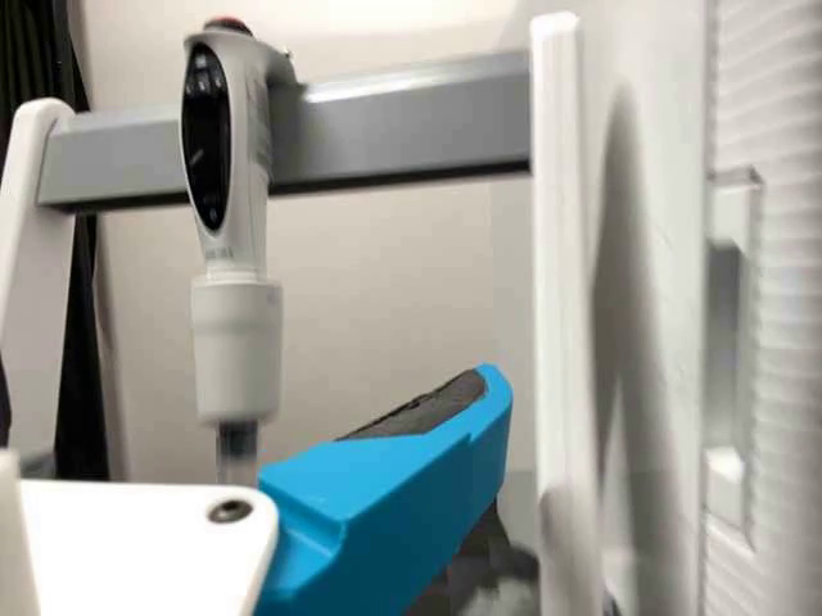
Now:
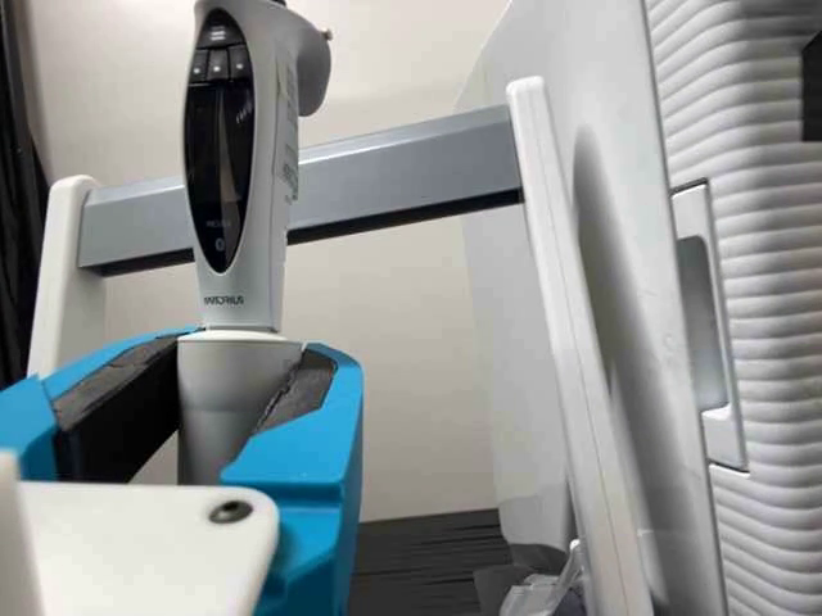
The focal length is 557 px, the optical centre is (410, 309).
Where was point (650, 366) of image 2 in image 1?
[658, 392]
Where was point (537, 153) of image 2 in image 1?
[553, 114]
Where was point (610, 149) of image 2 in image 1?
[647, 116]
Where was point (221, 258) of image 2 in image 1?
moved
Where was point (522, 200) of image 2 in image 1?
[531, 175]
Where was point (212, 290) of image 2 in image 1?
moved
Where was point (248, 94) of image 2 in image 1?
moved
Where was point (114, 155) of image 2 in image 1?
[147, 72]
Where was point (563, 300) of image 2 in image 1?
[557, 305]
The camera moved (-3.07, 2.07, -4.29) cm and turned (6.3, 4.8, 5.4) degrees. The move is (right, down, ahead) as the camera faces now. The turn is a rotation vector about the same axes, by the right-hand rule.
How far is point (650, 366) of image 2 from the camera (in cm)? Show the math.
In image 1: (658, 392)
Lens distortion: small
Corrected for the turn = (658, 392) rotated by (-6.3, -4.8, -5.4) degrees = (618, 430)
Disparity in y = 430 - 366 = 64 px
Pixels from centre = 430 - 309 = 121 px
Depth = (focal length * move down - pixels from centre * move ahead) / disparity = (557 * 2.07 - 121 * (-4.29)) / 64 = (1152.99 - (-519.09)) / 64 = 1672.08 / 64 = 26.1 cm
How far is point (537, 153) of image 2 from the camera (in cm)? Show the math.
In image 1: (553, 114)
Lens distortion: small
Corrected for the turn = (553, 114) rotated by (-6.3, -4.8, -5.4) degrees = (485, 173)
Disparity in x = 485 - 537 = -52 px
Pixels from centre = 485 - 410 = 75 px
Depth = (focal length * move right - pixels from centre * move ahead) / disparity = (557 * (-3.07) - 75 * (-4.29)) / (-52) = (-1709.99 - (-321.75)) / (-52) = -1388.24 / (-52) = 26.7 cm
